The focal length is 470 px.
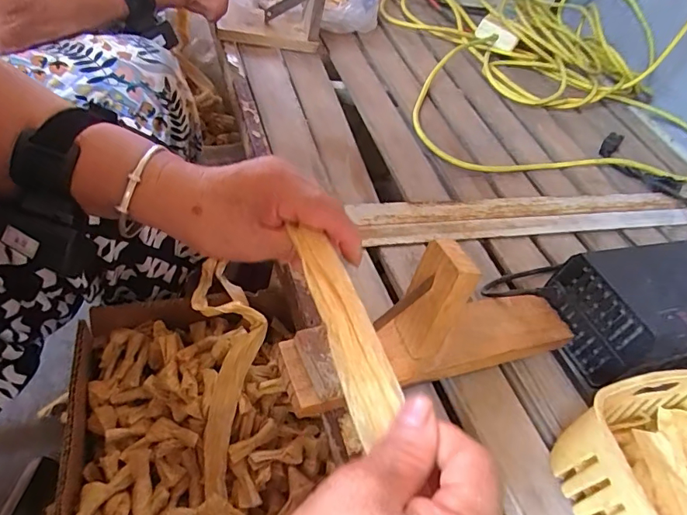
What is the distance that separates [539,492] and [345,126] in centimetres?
48.6

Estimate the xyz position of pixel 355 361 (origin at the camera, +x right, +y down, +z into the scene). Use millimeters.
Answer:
(6, 53, 240)

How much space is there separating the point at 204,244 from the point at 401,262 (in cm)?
27.2

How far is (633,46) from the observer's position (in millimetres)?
1147

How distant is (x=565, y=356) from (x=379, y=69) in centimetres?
53.4

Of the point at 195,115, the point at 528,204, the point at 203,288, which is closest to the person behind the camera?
the point at 203,288

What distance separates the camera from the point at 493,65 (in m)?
0.90

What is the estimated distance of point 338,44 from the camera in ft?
2.57

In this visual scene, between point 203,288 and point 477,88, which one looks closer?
point 203,288

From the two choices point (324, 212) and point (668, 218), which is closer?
point (324, 212)

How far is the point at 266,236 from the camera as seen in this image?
28.3cm

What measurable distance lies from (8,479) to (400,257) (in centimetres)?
56.8

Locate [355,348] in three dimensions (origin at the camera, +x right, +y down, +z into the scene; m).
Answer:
(0.006, 0.047, 0.243)

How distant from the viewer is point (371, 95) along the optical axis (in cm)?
72.4

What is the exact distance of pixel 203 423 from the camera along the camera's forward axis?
0.45 meters

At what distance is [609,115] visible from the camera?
0.88 metres

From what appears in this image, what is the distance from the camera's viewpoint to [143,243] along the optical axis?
455mm

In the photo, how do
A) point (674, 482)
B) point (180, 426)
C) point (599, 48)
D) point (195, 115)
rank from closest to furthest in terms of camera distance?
1. point (674, 482)
2. point (180, 426)
3. point (195, 115)
4. point (599, 48)

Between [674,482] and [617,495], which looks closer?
[617,495]

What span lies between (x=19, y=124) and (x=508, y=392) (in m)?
0.43

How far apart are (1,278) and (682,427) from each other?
0.56m

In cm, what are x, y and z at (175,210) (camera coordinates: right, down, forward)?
(-10.1, -2.8, 27.7)

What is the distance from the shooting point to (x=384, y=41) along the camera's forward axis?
835 millimetres
